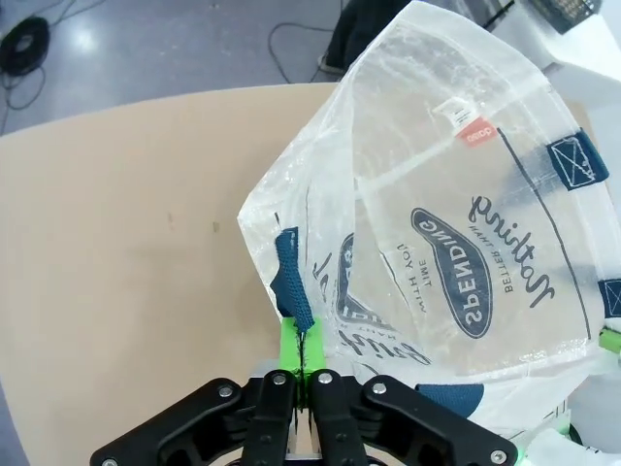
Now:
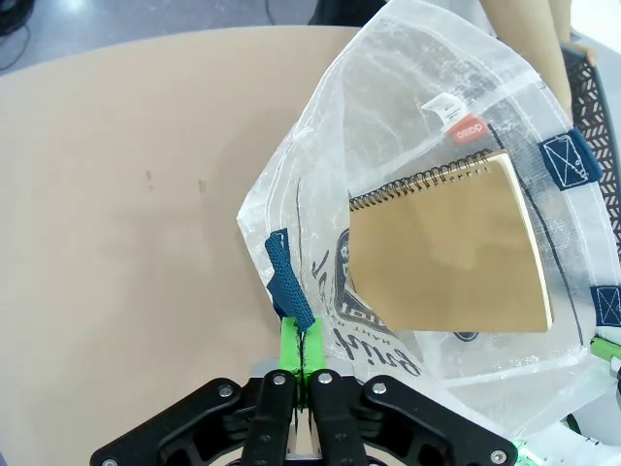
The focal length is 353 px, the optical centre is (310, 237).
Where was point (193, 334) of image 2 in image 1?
[208, 352]
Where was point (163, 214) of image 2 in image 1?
[181, 250]
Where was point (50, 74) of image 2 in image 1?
[77, 127]
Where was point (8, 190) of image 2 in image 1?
[42, 229]
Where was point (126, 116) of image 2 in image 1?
[147, 167]
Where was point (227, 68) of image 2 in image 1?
[232, 124]
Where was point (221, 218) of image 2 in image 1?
[231, 254]
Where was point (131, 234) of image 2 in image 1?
[154, 268]
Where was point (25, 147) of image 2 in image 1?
[57, 191]
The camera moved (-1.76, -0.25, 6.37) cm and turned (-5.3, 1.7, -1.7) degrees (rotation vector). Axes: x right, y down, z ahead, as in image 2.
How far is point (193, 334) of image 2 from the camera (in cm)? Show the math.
In image 1: (208, 352)
Lens distortion: too large to triangulate
Depth by eye ~ 34.6 cm
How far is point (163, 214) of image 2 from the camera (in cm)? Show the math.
In image 1: (181, 250)
Lens distortion: too large to triangulate
Depth by eye ~ 34.3 cm
